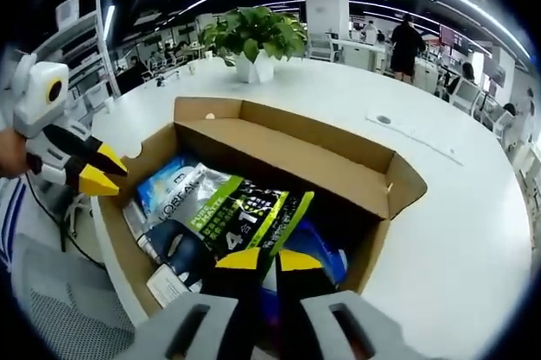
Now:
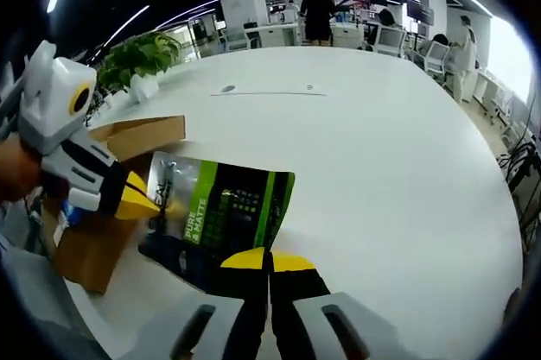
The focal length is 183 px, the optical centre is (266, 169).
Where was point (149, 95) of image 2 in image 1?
[264, 79]
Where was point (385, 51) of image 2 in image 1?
[459, 104]
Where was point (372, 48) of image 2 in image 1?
[448, 98]
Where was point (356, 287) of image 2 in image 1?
out of view
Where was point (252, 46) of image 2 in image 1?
[335, 58]
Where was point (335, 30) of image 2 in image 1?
[418, 68]
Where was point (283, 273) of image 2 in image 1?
on the gripper
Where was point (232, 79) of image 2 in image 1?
[379, 107]
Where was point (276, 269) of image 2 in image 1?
on the gripper
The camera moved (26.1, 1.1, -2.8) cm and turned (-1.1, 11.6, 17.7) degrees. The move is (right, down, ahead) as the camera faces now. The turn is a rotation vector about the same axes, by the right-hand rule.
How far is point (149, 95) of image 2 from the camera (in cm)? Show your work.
Match in image 1: (264, 79)
Lens distortion: too large to triangulate
Estimated depth ≈ 60.7 cm
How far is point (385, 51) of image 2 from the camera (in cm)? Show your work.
Match in image 1: (459, 104)
Lens distortion: too large to triangulate
Estimated depth ≈ 158.9 cm
